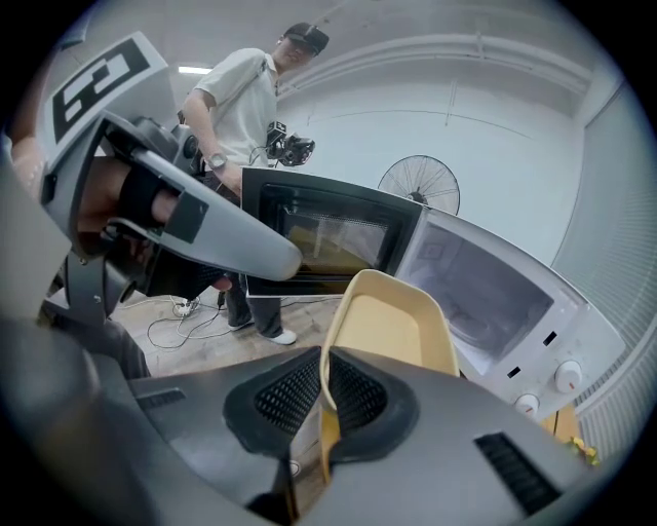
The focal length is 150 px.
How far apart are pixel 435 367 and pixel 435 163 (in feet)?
5.176

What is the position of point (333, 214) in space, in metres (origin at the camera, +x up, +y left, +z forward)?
(0.094, -0.008, 0.263)

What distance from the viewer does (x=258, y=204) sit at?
220 millimetres

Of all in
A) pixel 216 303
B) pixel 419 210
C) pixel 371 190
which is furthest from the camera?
pixel 216 303

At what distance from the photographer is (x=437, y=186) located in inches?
46.10

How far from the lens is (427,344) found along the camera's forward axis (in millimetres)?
146

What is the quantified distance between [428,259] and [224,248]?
499mm

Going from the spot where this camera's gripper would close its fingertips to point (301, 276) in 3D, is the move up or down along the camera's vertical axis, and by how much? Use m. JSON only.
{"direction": "up", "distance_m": 0.035}

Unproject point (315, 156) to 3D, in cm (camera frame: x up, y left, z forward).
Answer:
(195.6, 22.3, 237.2)

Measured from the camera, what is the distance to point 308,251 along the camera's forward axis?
0.298 meters

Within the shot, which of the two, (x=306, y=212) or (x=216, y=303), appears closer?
(x=306, y=212)

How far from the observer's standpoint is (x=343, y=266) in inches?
13.29

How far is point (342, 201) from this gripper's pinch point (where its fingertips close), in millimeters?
221

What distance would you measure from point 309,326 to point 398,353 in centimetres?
106.5

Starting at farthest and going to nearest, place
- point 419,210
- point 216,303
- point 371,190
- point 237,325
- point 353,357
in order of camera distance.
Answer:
1. point 216,303
2. point 237,325
3. point 419,210
4. point 371,190
5. point 353,357

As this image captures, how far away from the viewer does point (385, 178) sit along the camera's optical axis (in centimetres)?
164.8

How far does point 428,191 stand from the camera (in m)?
1.206

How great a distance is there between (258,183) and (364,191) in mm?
171

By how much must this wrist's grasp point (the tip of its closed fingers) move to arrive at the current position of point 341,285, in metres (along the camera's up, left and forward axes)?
(0.014, -0.036, 0.241)

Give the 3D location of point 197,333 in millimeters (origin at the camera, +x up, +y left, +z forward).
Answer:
(-458, 918, 849)

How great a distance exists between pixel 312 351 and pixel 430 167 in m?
1.610

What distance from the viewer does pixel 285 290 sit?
317 millimetres

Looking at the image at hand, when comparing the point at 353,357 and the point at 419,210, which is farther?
the point at 419,210

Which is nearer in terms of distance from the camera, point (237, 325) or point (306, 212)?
point (306, 212)

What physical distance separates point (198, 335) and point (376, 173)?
7.912ft

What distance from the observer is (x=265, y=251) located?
0.077 meters

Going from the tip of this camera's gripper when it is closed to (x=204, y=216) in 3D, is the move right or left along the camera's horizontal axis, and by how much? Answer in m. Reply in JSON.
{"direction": "left", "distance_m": 0.044}
